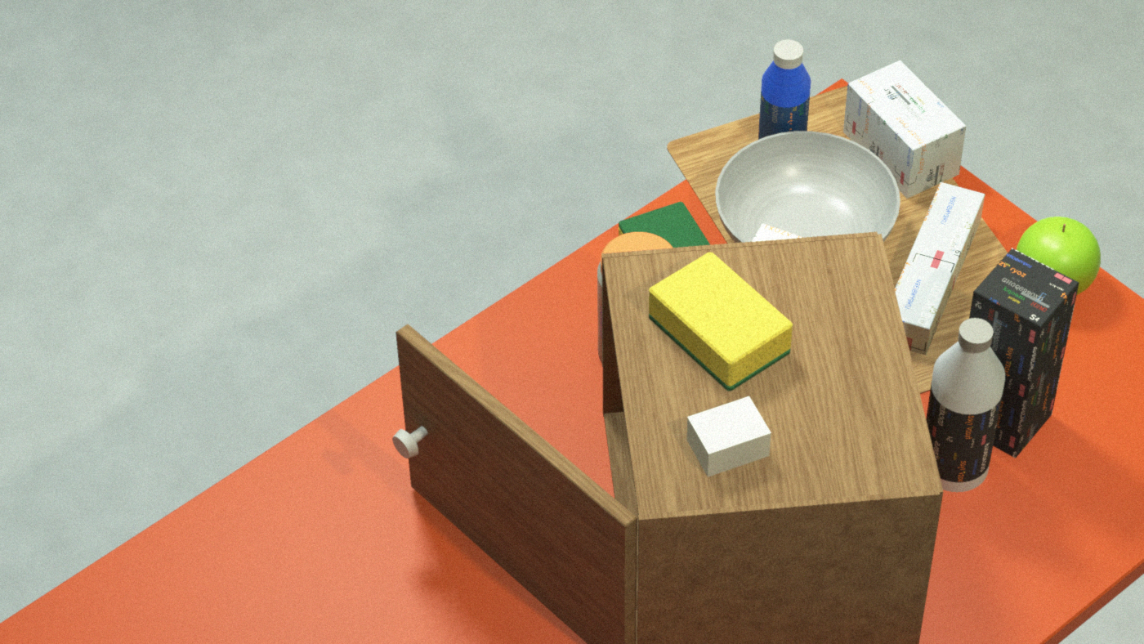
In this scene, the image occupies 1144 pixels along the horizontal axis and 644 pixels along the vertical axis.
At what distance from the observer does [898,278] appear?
257.3 cm

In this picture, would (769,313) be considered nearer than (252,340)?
Yes

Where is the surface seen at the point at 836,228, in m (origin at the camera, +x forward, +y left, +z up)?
(2.613, -0.272, 0.096)

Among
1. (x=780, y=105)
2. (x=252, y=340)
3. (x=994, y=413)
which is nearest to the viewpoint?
(x=994, y=413)

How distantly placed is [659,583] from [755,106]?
2010 millimetres

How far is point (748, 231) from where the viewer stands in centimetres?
260.4

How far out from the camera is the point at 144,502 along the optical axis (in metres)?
3.58

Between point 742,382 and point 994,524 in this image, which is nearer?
point 742,382

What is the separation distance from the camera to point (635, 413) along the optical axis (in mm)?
2169

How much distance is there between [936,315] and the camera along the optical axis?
2497mm

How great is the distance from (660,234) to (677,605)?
512mm

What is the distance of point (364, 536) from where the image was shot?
237.2 cm

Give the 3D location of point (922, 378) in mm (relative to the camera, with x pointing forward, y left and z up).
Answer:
(2486, -343, -56)

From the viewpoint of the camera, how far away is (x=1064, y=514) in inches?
93.62

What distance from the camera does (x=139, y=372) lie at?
12.249ft

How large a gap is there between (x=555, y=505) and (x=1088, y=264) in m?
0.65

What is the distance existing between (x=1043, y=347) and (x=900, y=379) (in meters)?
0.19
